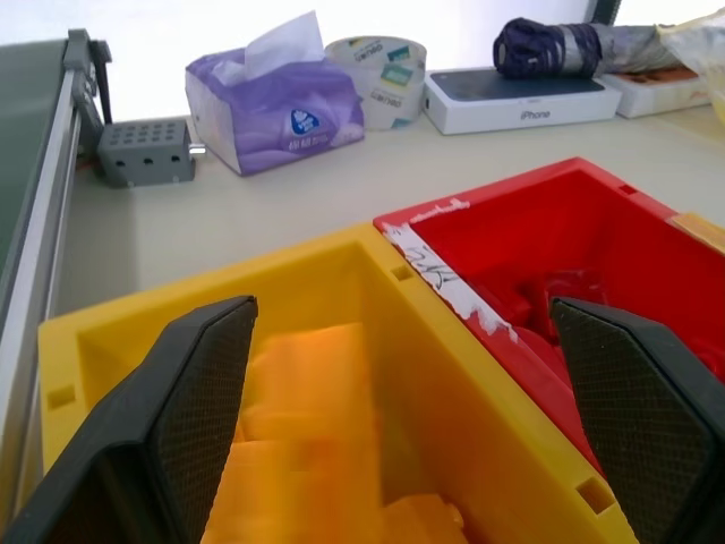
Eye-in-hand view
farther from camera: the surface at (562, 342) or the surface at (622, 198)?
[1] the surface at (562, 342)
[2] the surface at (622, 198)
2
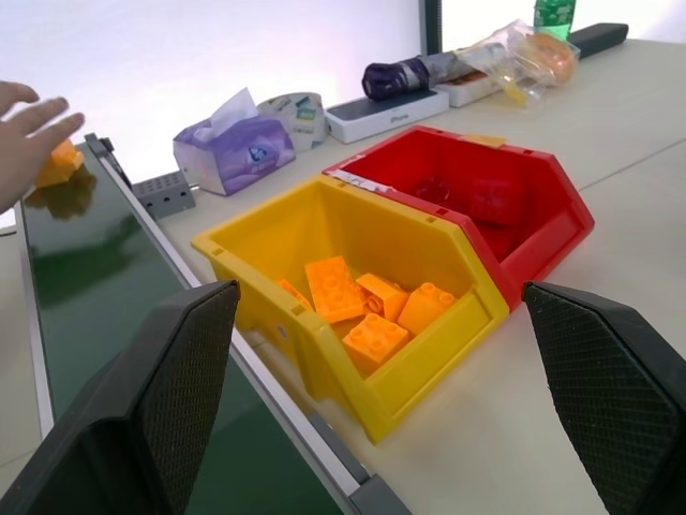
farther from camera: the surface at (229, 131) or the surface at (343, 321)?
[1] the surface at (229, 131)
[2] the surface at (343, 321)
1
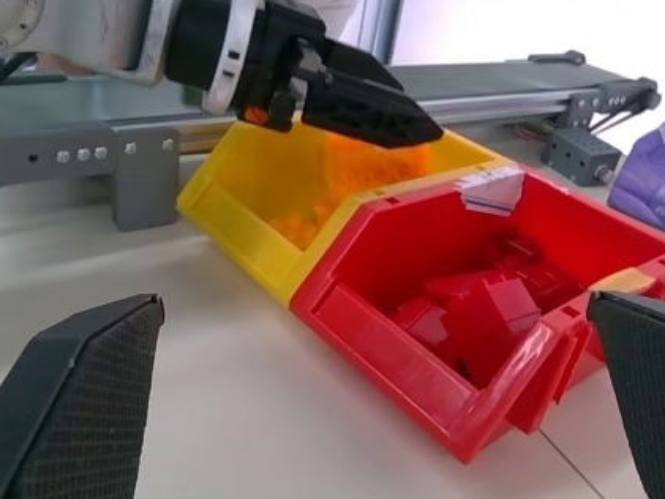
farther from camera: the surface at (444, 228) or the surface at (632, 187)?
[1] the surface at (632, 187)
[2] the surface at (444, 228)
1
